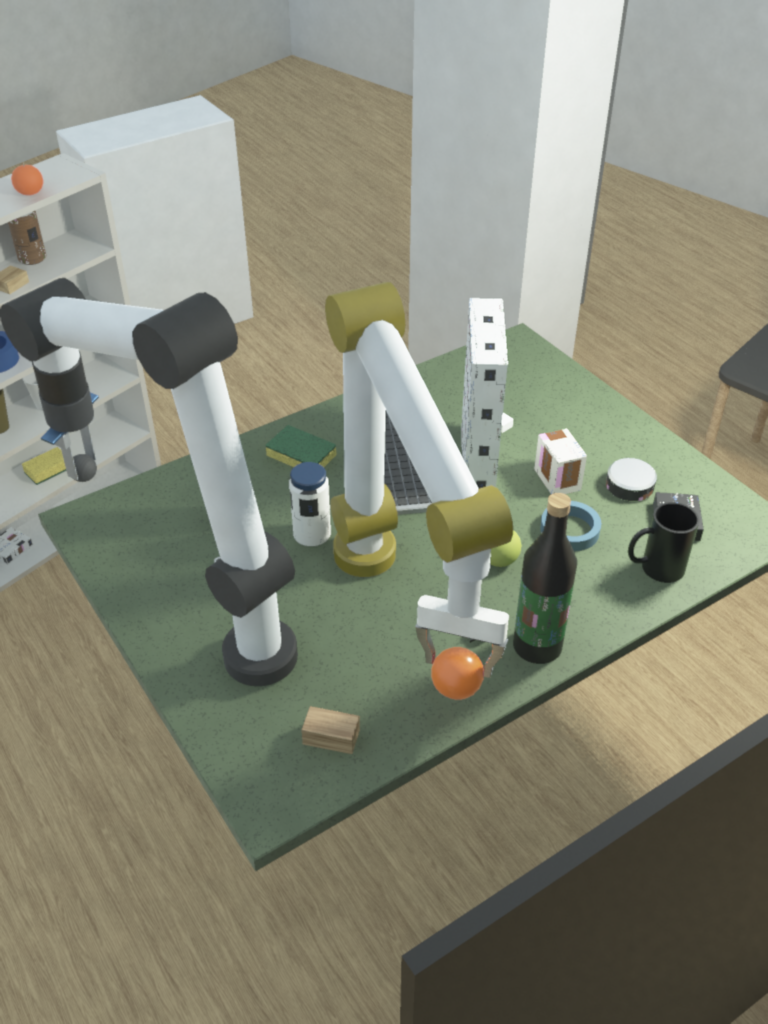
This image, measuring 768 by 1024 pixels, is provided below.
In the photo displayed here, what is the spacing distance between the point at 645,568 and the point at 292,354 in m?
2.057

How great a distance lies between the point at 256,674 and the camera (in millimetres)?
1553

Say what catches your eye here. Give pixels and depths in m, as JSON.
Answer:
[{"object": "mug", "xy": [667, 544], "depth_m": 1.671}, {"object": "box", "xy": [560, 462], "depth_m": 1.824}]

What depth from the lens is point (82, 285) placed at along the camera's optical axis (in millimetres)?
2720

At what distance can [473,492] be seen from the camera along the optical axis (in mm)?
1343

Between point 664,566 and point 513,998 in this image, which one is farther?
point 664,566

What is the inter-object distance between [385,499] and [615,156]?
3.399m

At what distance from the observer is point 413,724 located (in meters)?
1.526

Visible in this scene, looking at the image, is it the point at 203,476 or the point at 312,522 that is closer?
the point at 203,476

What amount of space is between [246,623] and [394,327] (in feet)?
1.527

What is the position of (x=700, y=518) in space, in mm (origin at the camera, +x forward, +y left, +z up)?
(1797, -535, -11)

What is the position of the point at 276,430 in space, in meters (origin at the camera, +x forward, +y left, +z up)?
(2.015, 0.204, 0.155)

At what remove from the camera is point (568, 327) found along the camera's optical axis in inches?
110.02

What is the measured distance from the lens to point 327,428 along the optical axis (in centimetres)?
202.0

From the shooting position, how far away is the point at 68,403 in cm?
155.5

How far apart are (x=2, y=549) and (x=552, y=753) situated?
5.001 ft

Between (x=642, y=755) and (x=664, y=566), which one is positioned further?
(x=642, y=755)

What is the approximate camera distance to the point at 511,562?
1.730m
